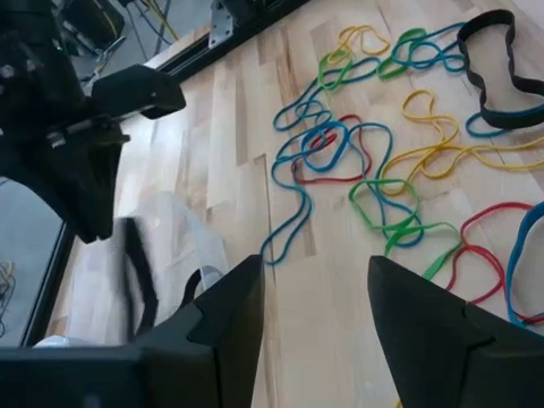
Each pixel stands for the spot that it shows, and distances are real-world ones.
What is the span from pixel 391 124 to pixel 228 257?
0.212 meters

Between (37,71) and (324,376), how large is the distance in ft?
0.920

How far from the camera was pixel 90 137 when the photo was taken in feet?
0.838

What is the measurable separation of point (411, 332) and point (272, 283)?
0.264 m

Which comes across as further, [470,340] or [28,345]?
[28,345]

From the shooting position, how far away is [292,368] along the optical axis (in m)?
0.283

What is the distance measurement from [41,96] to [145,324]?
259 mm

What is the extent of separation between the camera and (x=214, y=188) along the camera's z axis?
45.7 centimetres

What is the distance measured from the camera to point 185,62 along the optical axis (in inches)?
26.03

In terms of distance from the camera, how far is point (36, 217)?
2.872 meters

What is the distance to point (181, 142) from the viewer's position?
56.0 cm

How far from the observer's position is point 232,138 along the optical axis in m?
0.491

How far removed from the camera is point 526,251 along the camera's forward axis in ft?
0.770

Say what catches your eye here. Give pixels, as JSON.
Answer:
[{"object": "wide black band", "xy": [502, 68]}, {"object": "blurred black band", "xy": [134, 272]}]

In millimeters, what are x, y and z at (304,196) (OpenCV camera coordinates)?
(33, -7, 368)

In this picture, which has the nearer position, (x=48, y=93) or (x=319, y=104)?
(x=48, y=93)

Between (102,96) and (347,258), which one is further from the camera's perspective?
(347,258)

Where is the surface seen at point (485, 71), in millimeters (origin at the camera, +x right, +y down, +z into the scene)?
(194, -120, 324)
